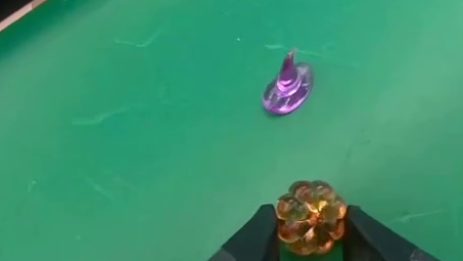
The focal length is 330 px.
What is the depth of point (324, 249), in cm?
10.0
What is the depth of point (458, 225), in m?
0.102
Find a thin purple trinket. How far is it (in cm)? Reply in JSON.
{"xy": [287, 91], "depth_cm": 12.0}
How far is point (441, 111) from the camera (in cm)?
11.4
